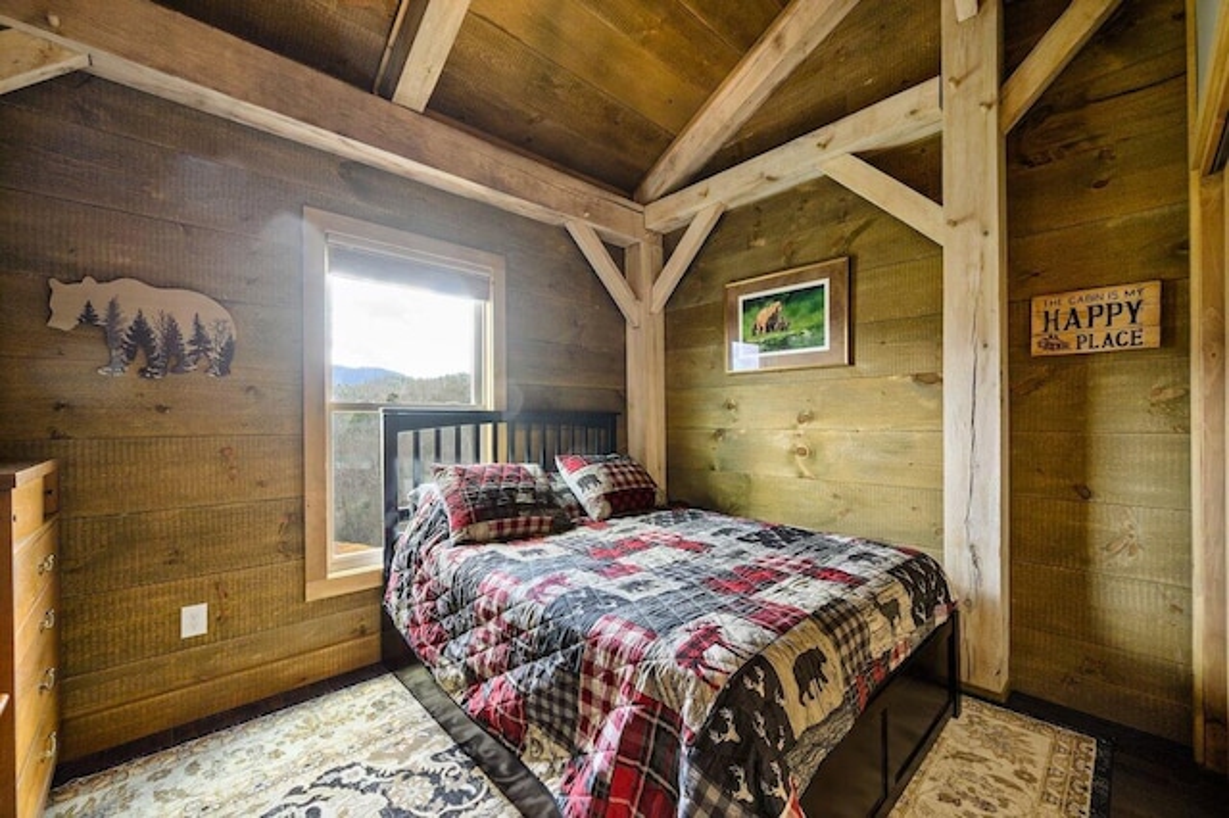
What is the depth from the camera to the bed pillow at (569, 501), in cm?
267.0
